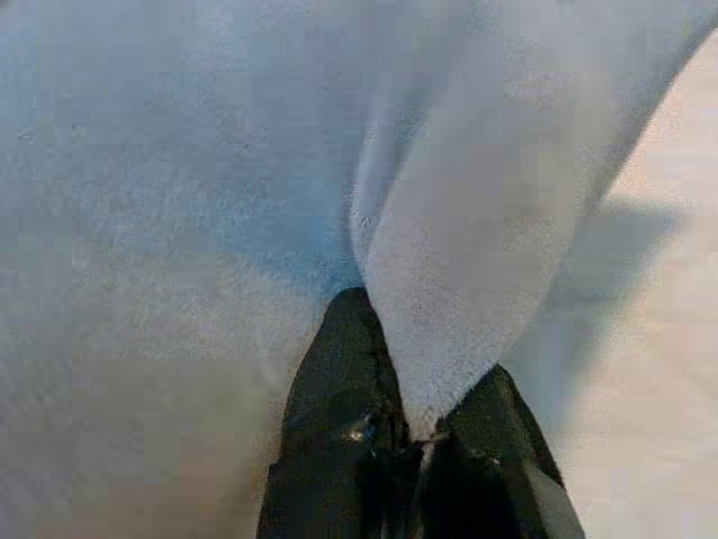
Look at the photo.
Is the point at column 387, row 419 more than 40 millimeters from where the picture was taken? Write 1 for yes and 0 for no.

1

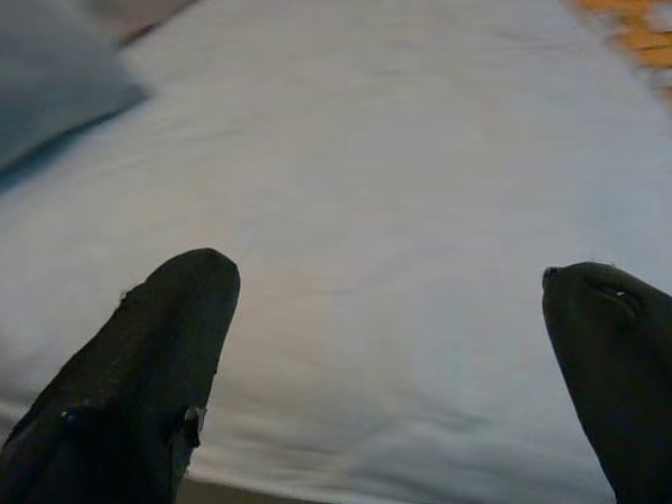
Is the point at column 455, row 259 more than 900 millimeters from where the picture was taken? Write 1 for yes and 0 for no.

0

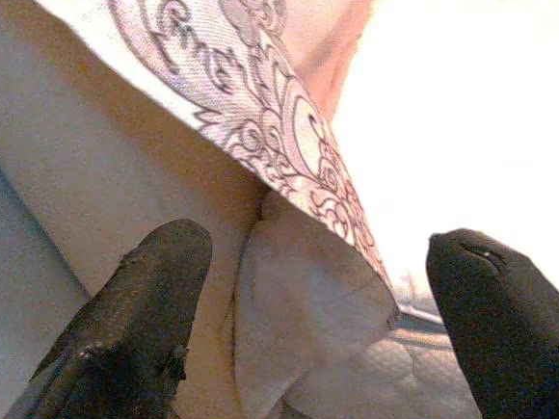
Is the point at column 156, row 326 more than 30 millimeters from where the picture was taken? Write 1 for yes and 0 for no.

1

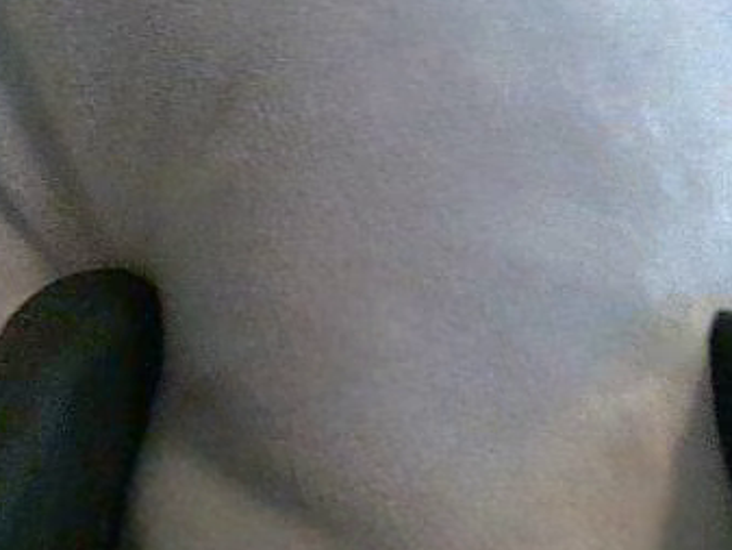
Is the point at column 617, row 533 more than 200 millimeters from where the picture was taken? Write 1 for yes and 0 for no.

0

